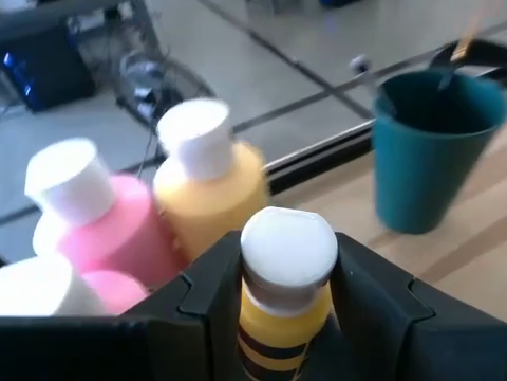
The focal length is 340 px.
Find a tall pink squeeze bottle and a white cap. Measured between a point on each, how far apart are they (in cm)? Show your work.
Tall pink squeeze bottle: pixel (100, 228), depth ~ 12.8 cm
White cap: pixel (68, 185), depth ~ 11.7 cm
Gap in the image plane ~ 1.7 cm
Depth gap = 12.8 - 11.7 = 1.1 cm
Straight-line distance = sqrt(gap in the image plane**2 + depth gap**2) = sqrt(1.7**2 + 1.1**2) = 2.0 cm
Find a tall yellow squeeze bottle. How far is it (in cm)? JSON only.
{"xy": [211, 194], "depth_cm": 13.6}
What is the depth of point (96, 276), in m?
0.12
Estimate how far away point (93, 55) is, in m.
2.64
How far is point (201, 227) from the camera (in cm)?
13.8
